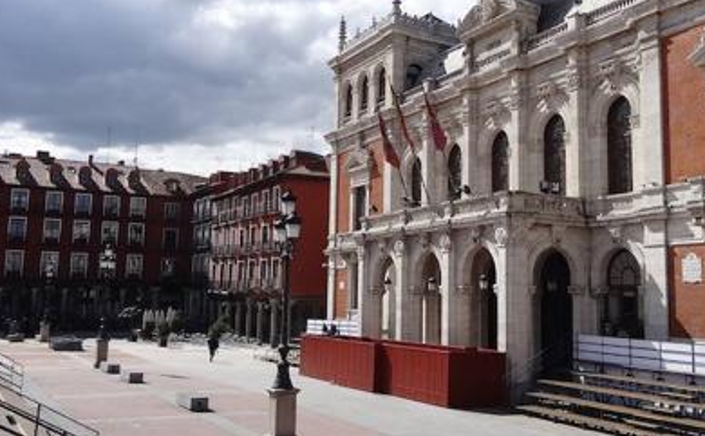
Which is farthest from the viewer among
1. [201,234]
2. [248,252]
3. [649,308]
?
[201,234]

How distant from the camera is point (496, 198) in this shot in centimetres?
2814

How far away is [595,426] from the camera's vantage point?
71.4 ft

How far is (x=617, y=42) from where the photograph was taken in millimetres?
28028

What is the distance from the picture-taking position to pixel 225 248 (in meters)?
73.7

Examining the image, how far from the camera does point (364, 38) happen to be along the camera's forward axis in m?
46.4

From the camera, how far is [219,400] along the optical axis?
2710cm

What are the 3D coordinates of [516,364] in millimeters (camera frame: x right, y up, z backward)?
(5647, -5042, -27300)

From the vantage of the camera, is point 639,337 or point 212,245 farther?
point 212,245

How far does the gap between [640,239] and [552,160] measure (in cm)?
629

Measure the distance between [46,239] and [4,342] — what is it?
913 inches

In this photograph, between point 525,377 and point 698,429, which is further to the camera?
point 525,377

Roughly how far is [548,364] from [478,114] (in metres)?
11.8

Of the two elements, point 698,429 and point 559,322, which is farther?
point 559,322

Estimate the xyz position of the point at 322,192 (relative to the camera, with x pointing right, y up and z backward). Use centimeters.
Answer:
(-227, 200, -6271)

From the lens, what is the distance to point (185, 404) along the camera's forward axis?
2472 cm

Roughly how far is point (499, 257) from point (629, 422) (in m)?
7.70

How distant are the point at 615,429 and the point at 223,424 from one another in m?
10.6

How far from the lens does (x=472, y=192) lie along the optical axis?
116ft

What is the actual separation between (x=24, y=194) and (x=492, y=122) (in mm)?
57303

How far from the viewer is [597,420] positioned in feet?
72.9

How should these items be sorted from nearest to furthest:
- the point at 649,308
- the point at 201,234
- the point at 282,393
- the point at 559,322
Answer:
the point at 282,393, the point at 649,308, the point at 559,322, the point at 201,234

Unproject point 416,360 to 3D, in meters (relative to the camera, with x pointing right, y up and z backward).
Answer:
(2.25, -4.96, -27.84)
